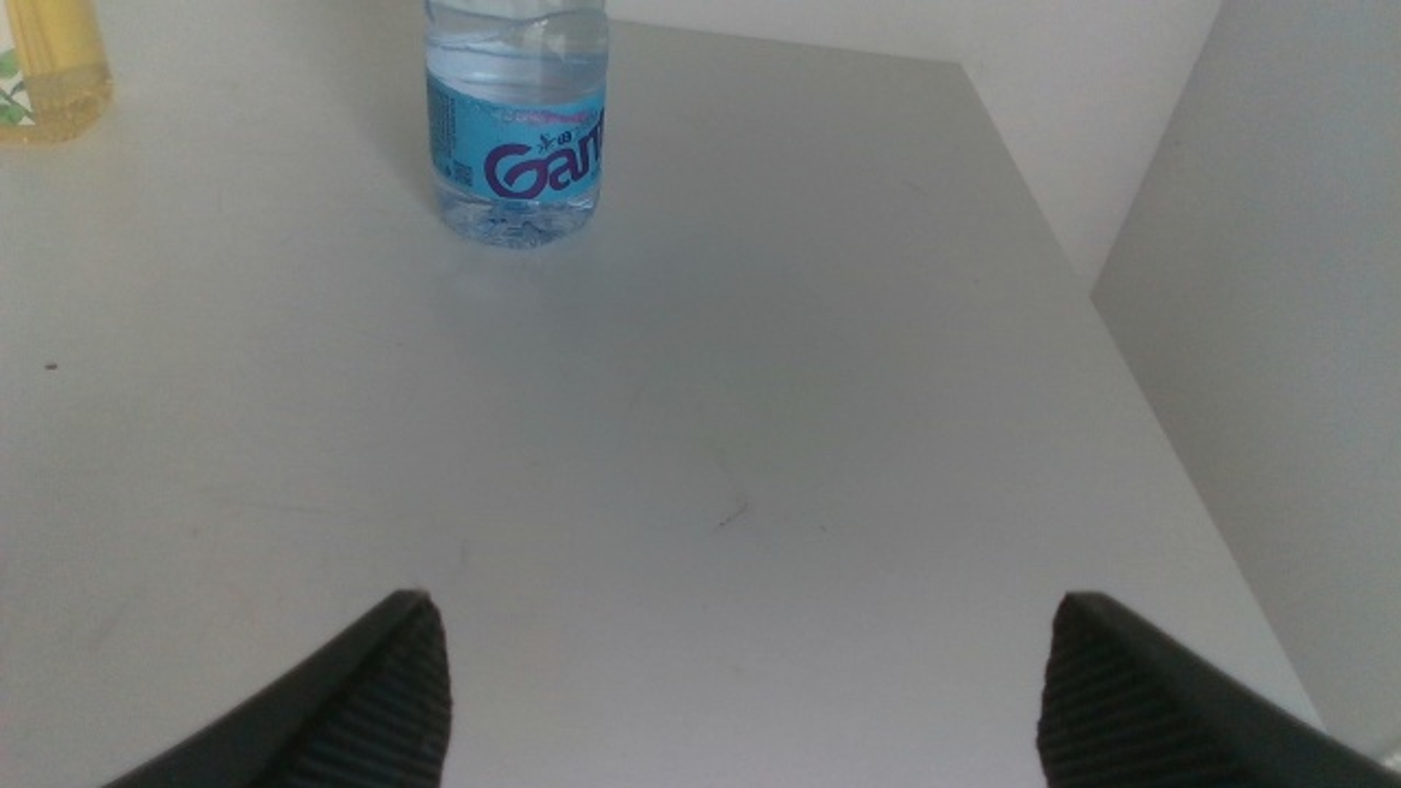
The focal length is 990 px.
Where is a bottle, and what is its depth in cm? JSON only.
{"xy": [517, 51], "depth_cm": 34.2}
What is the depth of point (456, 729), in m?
0.229
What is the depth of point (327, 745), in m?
0.086
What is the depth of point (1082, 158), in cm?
66.0
